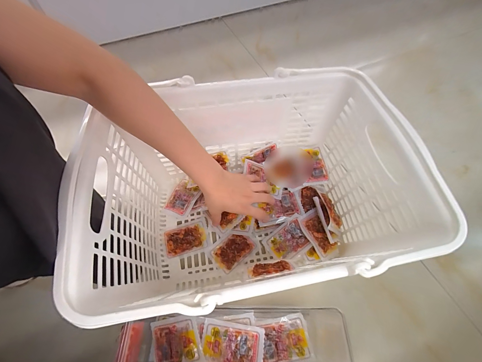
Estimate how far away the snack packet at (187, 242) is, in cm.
45.1
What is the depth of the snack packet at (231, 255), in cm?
44.3
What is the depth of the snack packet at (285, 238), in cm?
44.7
